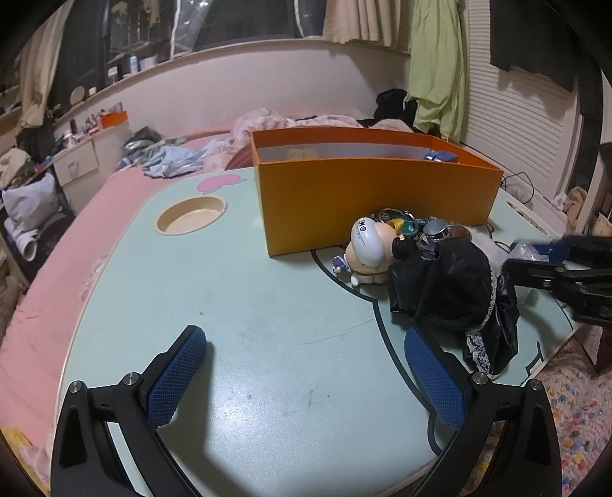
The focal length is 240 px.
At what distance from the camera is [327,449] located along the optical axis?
72 millimetres

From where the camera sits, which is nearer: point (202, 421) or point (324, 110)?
point (202, 421)

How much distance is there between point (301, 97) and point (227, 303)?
1.409 metres

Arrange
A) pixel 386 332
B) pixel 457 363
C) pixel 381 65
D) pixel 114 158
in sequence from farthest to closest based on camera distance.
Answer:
pixel 381 65 → pixel 114 158 → pixel 386 332 → pixel 457 363

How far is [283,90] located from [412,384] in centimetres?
145.8

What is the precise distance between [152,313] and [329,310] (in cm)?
10.8

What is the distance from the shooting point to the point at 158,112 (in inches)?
39.38

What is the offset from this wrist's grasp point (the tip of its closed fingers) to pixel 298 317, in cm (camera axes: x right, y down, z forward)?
(-0.4, -0.4, -0.6)

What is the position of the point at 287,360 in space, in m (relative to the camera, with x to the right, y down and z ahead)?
(-0.009, 0.048, 0.105)

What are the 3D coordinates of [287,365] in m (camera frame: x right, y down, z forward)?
(-0.009, 0.049, 0.103)

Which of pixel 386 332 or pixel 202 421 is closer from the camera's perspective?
pixel 202 421

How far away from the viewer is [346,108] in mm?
1214

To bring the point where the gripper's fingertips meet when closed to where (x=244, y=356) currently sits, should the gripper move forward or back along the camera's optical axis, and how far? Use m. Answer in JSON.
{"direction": "back", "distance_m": 0.025}

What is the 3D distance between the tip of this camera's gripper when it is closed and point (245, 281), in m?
0.045

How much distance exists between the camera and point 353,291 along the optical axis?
0.450 feet

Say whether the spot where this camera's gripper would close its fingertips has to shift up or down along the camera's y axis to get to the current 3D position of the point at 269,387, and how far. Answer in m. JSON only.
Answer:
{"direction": "down", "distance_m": 0.022}

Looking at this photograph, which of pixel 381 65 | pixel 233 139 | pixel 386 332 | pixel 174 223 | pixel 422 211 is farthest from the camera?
pixel 381 65

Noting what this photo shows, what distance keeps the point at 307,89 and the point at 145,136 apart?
0.993 m

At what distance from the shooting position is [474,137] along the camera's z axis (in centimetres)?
77.6

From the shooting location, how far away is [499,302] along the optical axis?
9.0cm

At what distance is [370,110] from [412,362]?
1545 mm

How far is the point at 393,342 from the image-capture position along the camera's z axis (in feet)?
0.362

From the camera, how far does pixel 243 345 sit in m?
0.111

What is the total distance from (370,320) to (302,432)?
68 millimetres

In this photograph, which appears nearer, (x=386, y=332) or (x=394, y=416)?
(x=394, y=416)

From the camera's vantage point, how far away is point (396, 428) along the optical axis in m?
0.076

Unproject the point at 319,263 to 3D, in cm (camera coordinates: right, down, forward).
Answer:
(0.9, 0.3, 15.6)
